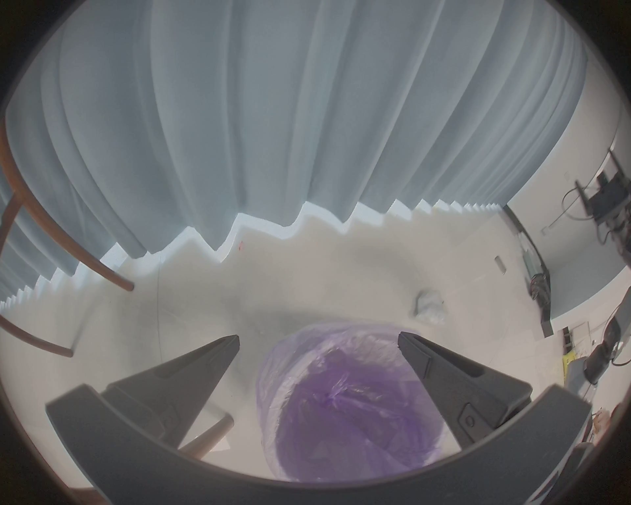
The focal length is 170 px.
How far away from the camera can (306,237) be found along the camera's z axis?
0.516 metres

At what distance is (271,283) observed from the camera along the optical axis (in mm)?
420

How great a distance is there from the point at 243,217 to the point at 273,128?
286 millimetres

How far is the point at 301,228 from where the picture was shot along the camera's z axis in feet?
1.745

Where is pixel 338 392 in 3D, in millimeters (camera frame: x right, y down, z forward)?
(35, 230, 227)

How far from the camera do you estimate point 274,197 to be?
0.402m

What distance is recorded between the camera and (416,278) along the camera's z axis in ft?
1.723

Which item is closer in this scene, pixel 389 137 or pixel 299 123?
pixel 299 123

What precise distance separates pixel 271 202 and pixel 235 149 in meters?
0.156

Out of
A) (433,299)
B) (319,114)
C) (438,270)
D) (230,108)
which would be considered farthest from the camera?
(438,270)

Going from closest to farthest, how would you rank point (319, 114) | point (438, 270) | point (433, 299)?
point (319, 114) < point (433, 299) < point (438, 270)

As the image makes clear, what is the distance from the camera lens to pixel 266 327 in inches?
14.22

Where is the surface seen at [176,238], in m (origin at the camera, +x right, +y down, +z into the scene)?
(-0.397, -0.040, 0.394)

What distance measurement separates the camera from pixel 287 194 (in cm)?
39.1

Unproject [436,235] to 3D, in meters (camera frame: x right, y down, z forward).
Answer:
(0.551, -0.078, 0.678)

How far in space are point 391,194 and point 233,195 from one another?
49.1cm

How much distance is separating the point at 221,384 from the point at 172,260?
0.342 metres

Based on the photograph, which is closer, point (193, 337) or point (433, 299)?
point (193, 337)

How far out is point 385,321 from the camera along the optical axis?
0.426 meters

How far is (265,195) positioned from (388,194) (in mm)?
399

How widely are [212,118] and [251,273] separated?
0.354 meters

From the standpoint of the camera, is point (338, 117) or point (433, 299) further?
point (433, 299)

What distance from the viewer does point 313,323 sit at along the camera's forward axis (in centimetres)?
39.3
